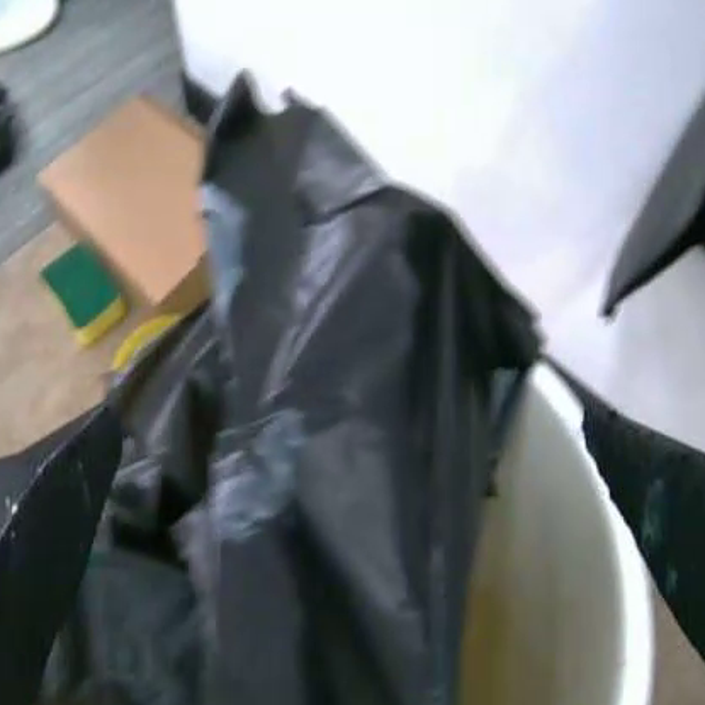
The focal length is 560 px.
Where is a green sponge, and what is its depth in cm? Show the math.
Location: (80, 281)
Edge pixels: (64, 253), (106, 331)
Apparent size = sqrt((106 - 64)**2 + (331 - 253)**2) = 89 px
Physical size ~ 11.5 cm
Depth = focal length * physical size / apparent size = 560 * 11.5 / 89 = 72.4 cm
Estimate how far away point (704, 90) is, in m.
0.356
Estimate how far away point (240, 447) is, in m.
0.193
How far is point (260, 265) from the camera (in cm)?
22.9
